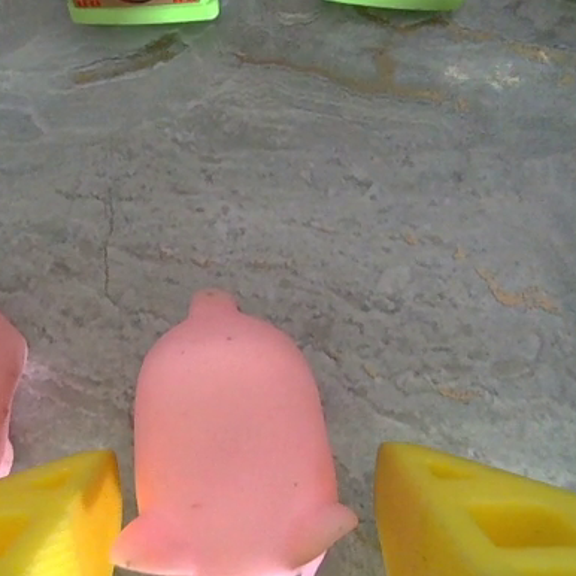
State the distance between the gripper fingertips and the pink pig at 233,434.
Distance is 0.016 m.
